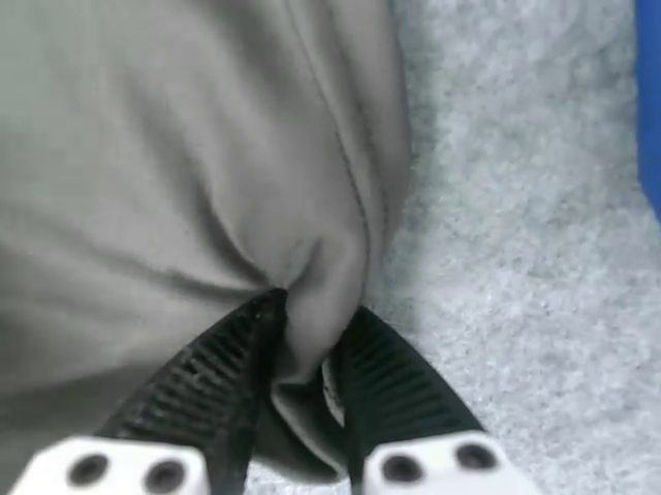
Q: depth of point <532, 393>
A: 15.3cm.
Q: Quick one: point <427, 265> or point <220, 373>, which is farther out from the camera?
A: Point <427, 265>.
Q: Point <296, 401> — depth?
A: 12.9cm.
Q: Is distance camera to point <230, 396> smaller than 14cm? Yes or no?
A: Yes.
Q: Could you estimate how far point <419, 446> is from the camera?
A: 7.8cm.
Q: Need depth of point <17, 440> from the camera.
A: 15.1cm.
